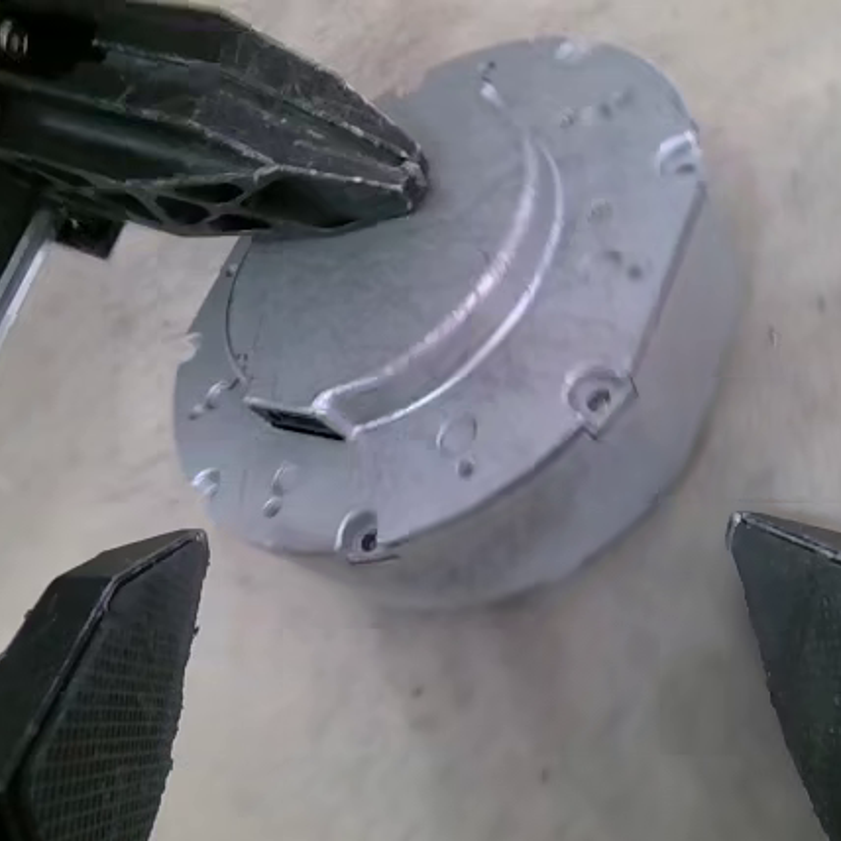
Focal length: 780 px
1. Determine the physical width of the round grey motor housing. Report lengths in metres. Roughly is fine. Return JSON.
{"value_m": 0.08}
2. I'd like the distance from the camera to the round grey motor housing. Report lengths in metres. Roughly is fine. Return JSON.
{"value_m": 0.10}
